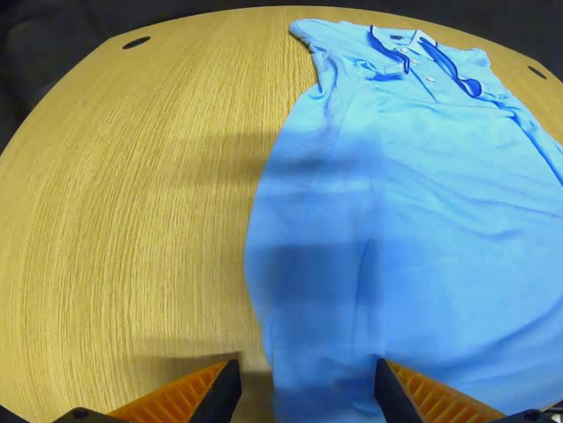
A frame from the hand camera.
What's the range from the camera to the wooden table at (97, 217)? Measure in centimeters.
Roughly 18.4 centimeters from the viewpoint.
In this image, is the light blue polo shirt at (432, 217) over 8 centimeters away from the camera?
Yes
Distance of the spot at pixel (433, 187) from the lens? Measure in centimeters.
It's 18.4 centimeters away.
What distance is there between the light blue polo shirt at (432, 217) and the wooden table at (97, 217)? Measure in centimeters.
Approximately 24.2 centimeters.
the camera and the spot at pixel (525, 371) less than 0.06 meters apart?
No
